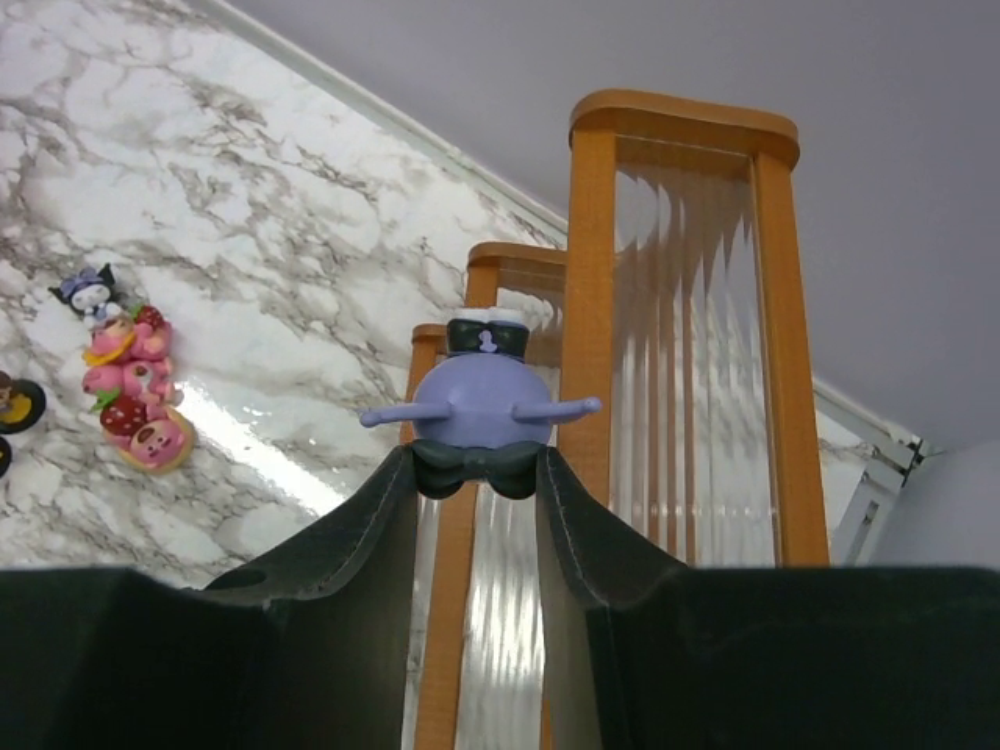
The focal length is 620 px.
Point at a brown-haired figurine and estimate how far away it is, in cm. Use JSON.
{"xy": [22, 397], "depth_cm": 48.9}
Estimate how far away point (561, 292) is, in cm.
40.9
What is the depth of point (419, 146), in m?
0.631
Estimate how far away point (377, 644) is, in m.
0.081
